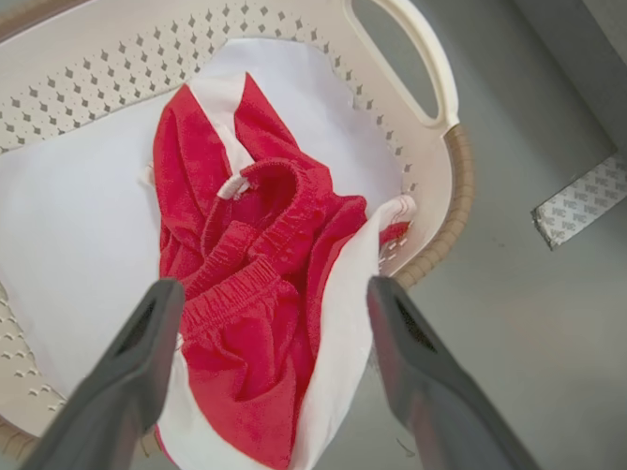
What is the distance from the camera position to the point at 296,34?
1.132 feet

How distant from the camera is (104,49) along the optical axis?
294mm

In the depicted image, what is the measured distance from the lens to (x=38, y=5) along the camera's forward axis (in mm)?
243

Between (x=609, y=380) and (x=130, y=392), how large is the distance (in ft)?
1.57

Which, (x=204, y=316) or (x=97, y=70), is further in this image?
(x=97, y=70)

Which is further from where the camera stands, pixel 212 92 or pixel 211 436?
pixel 212 92

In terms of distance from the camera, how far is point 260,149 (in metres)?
0.31

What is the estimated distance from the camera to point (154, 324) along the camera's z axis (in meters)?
0.09

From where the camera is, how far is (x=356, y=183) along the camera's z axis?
0.35m

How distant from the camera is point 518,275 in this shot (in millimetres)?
442

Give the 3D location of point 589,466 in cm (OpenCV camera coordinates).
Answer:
(24.0, 20.2, 40.8)

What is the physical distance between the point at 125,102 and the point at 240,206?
0.14 metres

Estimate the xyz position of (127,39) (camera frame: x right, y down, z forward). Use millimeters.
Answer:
(-124, -131, 300)

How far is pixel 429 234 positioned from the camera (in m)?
0.27

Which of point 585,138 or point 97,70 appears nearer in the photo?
point 97,70

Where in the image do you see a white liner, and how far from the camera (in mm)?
(69, 208), 313 mm

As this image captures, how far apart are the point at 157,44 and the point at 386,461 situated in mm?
368

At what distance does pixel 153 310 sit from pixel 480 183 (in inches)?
16.47
